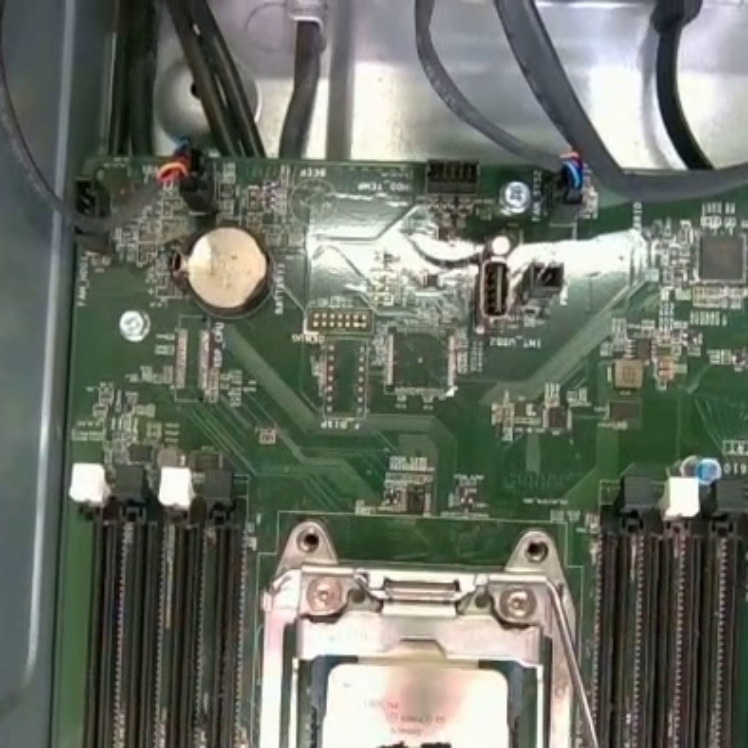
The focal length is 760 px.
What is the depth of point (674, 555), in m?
0.180
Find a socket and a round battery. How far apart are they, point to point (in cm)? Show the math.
Socket: at (409, 595), depth: about 18.0 cm
Round battery: at (228, 272), depth: about 18.4 cm
Offset across the image: about 8.9 cm
Depth offset = 18.4 - 18.0 = 0.4 cm
Total distance = sqrt(offset across the image^2 + depth offset^2) = sqrt(8.9^2 + 0.4^2) = 8.9 cm
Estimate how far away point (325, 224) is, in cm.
18.9
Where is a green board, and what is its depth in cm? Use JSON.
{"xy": [390, 399], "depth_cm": 18.8}
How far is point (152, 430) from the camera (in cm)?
18.9
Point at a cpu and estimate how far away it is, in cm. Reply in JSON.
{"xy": [418, 709], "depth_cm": 17.7}
